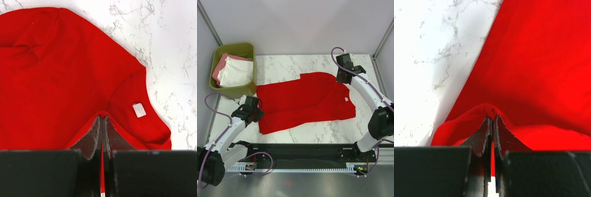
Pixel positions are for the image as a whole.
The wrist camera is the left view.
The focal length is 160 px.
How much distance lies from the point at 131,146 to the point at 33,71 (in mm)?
272

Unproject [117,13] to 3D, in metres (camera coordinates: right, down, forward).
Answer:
(0.034, -0.156, 0.290)

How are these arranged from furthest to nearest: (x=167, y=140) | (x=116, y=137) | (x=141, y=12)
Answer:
(x=167, y=140), (x=141, y=12), (x=116, y=137)

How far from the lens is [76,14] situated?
0.286 metres

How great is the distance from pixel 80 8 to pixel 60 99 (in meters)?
0.170

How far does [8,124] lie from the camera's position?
31.6cm

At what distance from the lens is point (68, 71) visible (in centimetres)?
30.1

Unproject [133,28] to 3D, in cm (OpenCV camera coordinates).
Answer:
(6.5, -13.0, 29.3)

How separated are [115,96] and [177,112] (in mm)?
131

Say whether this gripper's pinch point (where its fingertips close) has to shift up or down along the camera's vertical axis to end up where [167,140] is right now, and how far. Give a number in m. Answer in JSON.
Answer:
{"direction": "down", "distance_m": 0.061}

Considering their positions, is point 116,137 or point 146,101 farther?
point 146,101

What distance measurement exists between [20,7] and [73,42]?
11.5cm

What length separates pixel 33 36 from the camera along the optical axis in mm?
293

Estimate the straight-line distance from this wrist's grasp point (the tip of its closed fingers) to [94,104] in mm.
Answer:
160

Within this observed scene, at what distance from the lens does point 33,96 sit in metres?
0.309

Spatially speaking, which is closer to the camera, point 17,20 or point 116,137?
point 116,137

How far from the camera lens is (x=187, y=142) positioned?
1.055 feet

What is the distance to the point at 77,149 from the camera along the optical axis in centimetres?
7.8

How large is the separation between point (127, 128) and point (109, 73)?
11.2cm

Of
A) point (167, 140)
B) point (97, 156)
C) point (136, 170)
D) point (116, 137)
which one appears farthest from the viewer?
point (167, 140)

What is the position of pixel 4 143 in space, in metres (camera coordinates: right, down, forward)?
(-0.186, 0.089, 0.322)

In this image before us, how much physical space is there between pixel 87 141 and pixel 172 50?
0.279 metres

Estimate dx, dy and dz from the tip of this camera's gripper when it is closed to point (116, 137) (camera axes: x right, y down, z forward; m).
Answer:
(0.007, 0.002, -0.053)

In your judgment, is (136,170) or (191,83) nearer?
(136,170)

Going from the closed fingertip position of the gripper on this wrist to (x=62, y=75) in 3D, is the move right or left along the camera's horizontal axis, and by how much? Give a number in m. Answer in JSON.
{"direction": "left", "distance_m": 0.071}

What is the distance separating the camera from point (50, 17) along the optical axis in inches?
11.33

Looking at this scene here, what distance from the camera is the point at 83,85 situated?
0.997 feet
